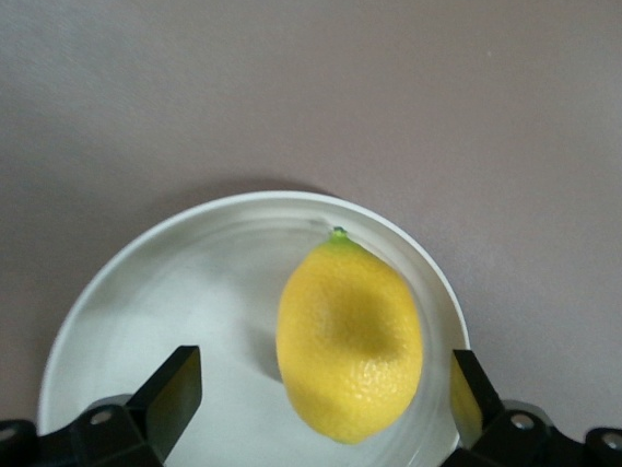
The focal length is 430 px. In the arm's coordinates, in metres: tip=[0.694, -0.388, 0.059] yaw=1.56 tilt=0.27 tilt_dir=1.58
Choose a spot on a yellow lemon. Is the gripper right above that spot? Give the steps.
Yellow lemon: at (350, 341)
Where the gripper would land: (326, 369)
Gap right in the image ≈ 0.008 m
Gap up in the image ≈ 0.012 m
Image right, in the arm's axes = (cos(yaw), sin(yaw)) = (cos(1.56), sin(1.56)) = (0.011, 1.000)
Image up, in the arm's axes = (-sin(yaw), cos(yaw)) = (-1.000, 0.011)
Move = gap right × image right + gap up × image up = 0.008 × (0.011, 1.000) + 0.012 × (-1.000, 0.011) = (-0.012, 0.008) m
Target = tip + move = (0.694, -0.388) + (-0.012, 0.008) = (0.682, -0.380) m
Length of the move = √((-0.012)² + 0.008²) = 0.014 m
Lined up (within 0.02 m)? 0.014 < 0.02, so yes
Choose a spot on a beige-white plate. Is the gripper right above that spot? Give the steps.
Beige-white plate: at (165, 271)
Where the gripper would land: (326, 369)
Gap right in the image ≈ -0.064 m
Gap up in the image ≈ 0.032 m
Image right, in the arm's axes = (cos(yaw), sin(yaw)) = (cos(1.56), sin(1.56)) = (0.011, 1.000)
Image up, in the arm's axes = (-sin(yaw), cos(yaw)) = (-1.000, 0.011)
Move = gap right × image right + gap up × image up = -0.064 × (0.011, 1.000) + 0.032 × (-1.000, 0.011) = (-0.033, -0.064) m
Target = tip + move = (0.694, -0.388) + (-0.033, -0.064) = (0.661, -0.452) m
Length of the move = √((-0.033)² + (-0.064)²) = 0.072 m
Lined up (within 0.02 m)? 0.072 ≥ 0.02, so no
